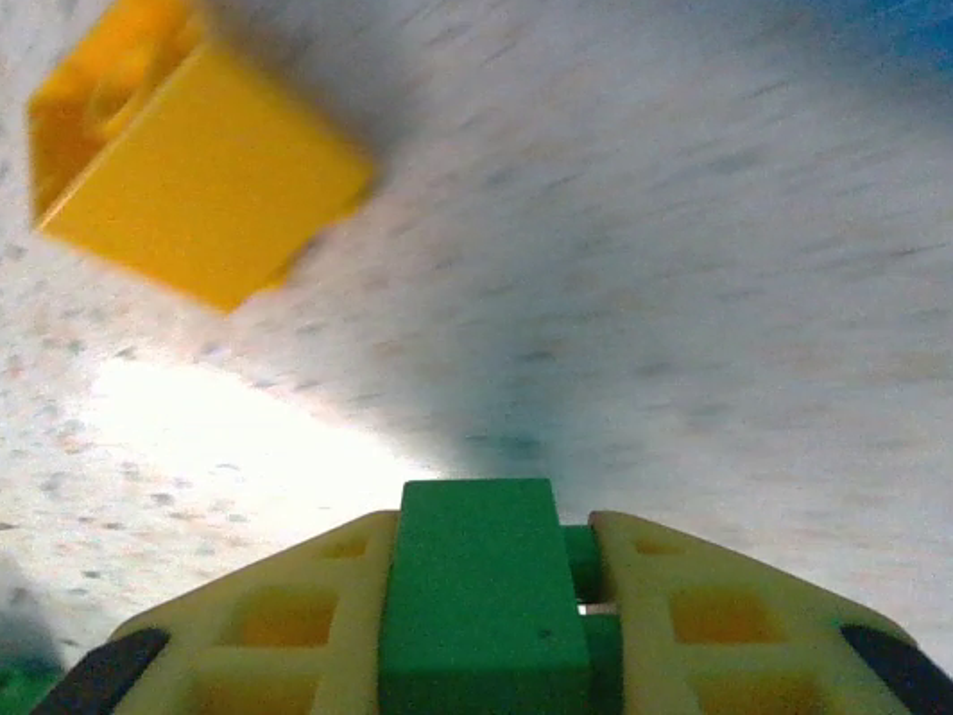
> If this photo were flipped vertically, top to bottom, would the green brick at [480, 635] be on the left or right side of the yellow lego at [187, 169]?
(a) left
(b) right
(b) right
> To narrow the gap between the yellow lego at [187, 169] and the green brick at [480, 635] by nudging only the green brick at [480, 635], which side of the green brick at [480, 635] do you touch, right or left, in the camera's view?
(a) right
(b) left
(a) right
